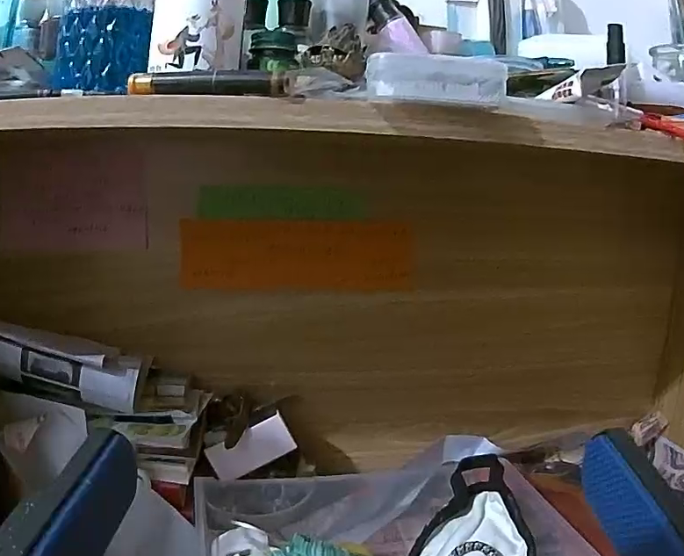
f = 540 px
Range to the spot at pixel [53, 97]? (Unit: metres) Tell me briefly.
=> 0.220 m, roughly.
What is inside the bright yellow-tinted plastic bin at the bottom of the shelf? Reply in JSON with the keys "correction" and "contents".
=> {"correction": "The plastic bin at the bottom is clear, not yellow-tinted.", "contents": "A white item with black edging and other assorted things, including something teal"}
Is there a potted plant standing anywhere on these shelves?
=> No, there is no potted plant in view.
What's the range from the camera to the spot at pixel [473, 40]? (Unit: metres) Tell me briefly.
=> Somewhere near 0.406 m.
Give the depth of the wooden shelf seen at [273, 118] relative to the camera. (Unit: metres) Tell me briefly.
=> Estimated at 0.235 m.
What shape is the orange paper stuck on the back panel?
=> It is a wide rectangle.
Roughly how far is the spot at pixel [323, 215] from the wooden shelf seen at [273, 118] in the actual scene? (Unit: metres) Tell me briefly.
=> Around 0.234 m, point to point.
